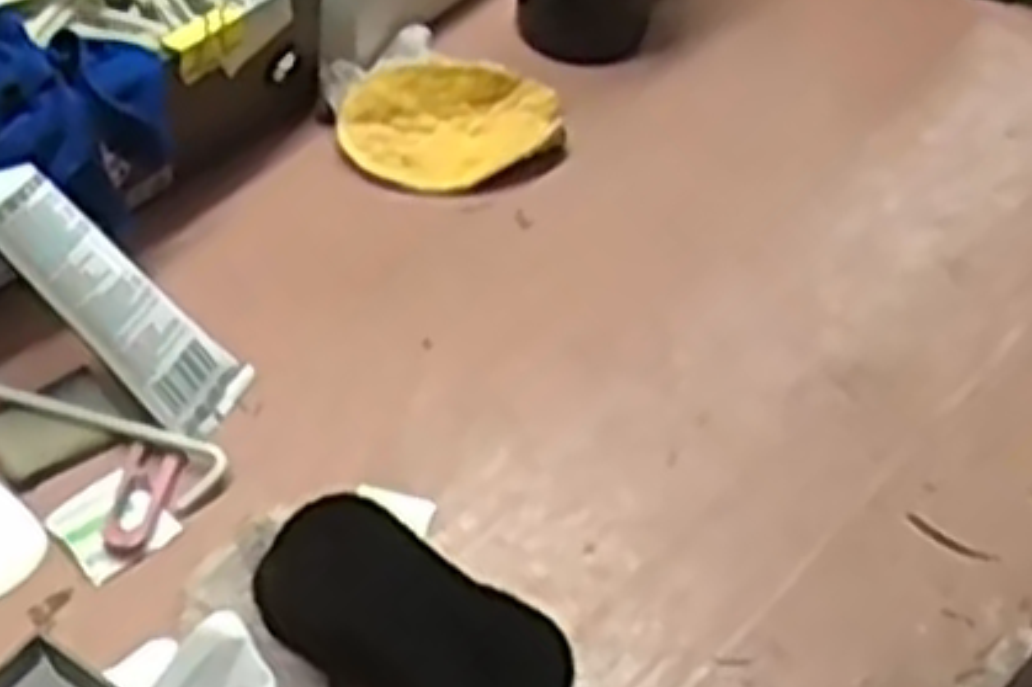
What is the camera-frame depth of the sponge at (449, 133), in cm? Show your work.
Edges: (337, 108), (561, 139)
Physical span across the view ≈ 12.1 cm
Span in pixels = sqrt((561 - 337)^2 + (139 - 108)^2) = 226 px
Focal length ≈ 1610 px
Distance from the camera = focal length * physical span / span in pixels = 1610 * 12.1 / 226 = 86.2 cm
